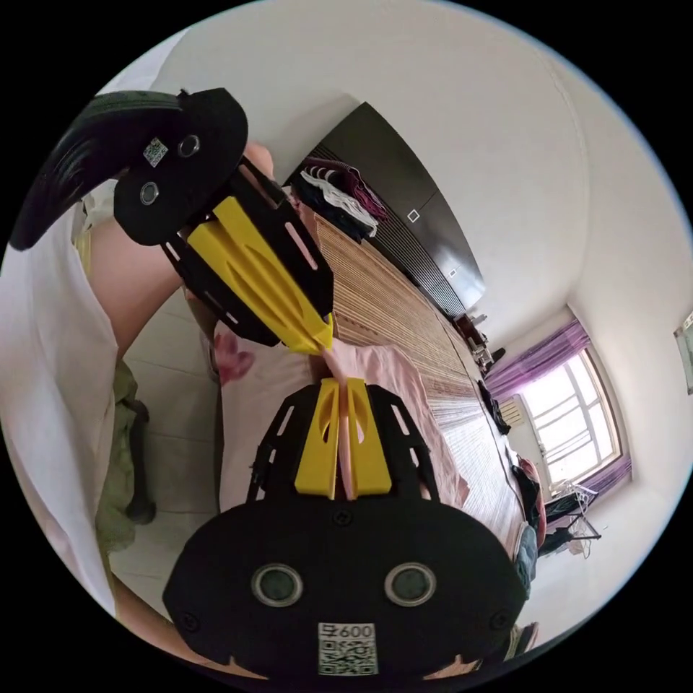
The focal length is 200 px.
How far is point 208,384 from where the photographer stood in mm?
853

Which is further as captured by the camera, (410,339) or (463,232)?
(463,232)

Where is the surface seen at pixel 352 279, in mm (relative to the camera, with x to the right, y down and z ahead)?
(35, -253, 656)

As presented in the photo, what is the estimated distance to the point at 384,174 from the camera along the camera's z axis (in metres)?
1.118

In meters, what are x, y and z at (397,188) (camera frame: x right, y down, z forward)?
(0.422, -1.274, 1.219)

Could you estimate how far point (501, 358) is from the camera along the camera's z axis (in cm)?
434.6

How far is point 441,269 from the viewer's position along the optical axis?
1982 mm

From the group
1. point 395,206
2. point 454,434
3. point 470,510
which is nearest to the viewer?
point 470,510

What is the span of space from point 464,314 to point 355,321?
311.6cm

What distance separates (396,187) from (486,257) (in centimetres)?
156.1

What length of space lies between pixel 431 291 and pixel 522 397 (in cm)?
426.5

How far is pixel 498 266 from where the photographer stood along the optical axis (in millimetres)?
2108

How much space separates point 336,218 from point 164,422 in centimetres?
121.6

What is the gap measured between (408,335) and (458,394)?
420 mm

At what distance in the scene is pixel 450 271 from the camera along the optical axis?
6.664 ft

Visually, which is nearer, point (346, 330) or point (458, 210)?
point (346, 330)

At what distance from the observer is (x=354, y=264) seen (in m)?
0.749

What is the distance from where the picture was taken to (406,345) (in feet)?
2.284

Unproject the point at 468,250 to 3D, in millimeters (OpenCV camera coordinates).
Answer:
(1392, -1146, 1831)

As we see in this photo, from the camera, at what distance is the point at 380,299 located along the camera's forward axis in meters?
0.752

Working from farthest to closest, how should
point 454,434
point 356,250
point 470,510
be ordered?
point 356,250 → point 454,434 → point 470,510

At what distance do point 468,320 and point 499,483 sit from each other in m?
2.719

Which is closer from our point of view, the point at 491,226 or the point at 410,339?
the point at 410,339
